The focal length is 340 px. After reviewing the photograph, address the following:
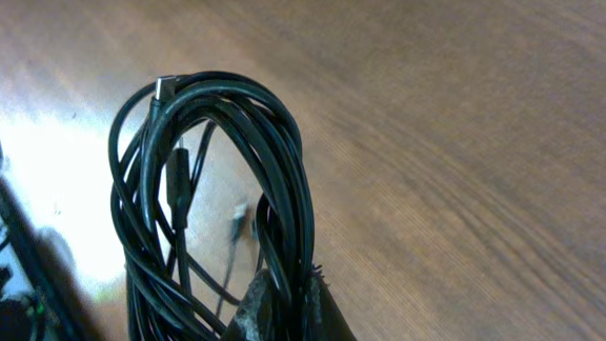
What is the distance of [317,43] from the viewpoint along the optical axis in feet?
1.081

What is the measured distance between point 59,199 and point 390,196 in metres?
0.361

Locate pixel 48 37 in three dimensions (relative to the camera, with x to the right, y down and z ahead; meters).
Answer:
(-0.337, -0.177, 0.438)

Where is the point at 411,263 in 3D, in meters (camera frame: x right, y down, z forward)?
(0.085, 0.073, 0.270)

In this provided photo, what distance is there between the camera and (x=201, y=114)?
4.50 inches

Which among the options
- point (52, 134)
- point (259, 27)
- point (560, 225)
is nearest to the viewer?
point (560, 225)

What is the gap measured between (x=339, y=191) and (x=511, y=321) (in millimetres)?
156

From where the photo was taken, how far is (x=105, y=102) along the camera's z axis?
15.27 inches

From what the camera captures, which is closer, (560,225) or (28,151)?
(560,225)

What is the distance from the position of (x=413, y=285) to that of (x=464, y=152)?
0.113m

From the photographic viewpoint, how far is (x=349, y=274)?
0.281 metres

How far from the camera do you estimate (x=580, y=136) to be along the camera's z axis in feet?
0.839

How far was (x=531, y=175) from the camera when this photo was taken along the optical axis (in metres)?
0.259

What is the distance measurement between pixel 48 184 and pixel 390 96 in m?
0.390

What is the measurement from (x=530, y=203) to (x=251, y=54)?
280mm

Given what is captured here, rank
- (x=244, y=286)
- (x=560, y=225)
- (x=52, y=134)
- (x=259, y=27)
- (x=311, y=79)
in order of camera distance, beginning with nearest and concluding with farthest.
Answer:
(x=560, y=225)
(x=244, y=286)
(x=311, y=79)
(x=259, y=27)
(x=52, y=134)

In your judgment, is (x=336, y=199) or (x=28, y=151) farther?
(x=28, y=151)

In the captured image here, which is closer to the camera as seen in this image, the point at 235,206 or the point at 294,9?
the point at 235,206

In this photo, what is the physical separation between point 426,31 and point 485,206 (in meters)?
0.160

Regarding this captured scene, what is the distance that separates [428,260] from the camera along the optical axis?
0.877ft

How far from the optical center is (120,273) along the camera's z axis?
0.340 metres

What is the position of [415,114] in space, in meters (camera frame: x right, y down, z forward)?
(0.095, -0.048, 0.291)

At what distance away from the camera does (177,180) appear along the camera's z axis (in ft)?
0.455
